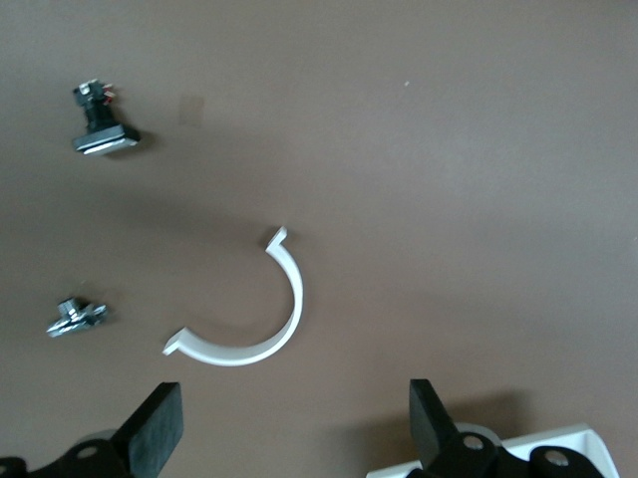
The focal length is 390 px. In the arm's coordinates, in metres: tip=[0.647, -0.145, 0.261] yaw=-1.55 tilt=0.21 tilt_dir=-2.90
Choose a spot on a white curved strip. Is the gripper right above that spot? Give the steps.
White curved strip: at (184, 341)
Going straight down, the gripper lands at: (300, 229)
Error right in the picture ~ -0.135 m
Error up in the picture ~ -0.122 m
Picture right, in the arm's axes = (cos(yaw), sin(yaw)) = (cos(-1.55), sin(-1.55)) = (0.021, -1.000)
Picture up, in the arm's axes = (-sin(yaw), cos(yaw)) = (1.000, 0.021)
Move = error right * picture right + error up * picture up = -0.135 * (0.021, -1.000) + (-0.122) * (1.000, 0.021) = (-0.125, 0.132) m
New position = tip + move = (0.647, -0.145) + (-0.125, 0.132) = (0.522, -0.013) m
Distance to move = sqrt((-0.125)**2 + 0.132**2) = 0.182 m
Lined up (within 0.02 m)? 0.182 >= 0.02, so no
